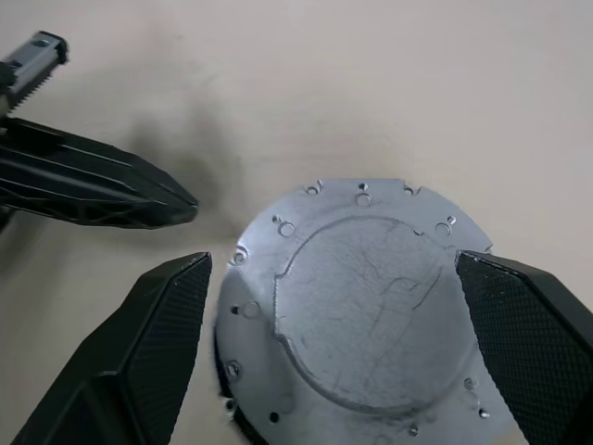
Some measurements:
Point 182,343 — depth (millimetres)? Leave out the unit.
77
depth of point 74,214
Use millimetres. Leave out the unit.
136
Give me the depth of point 343,240. Use millimetres. Leave out the unit.
106
What is the distance between the camera and point 57,174 (millimetres)? Leave out the unit.
130
Distance between point 182,343 and point 57,174 please
Use millimetres. Leave out the unit.
91
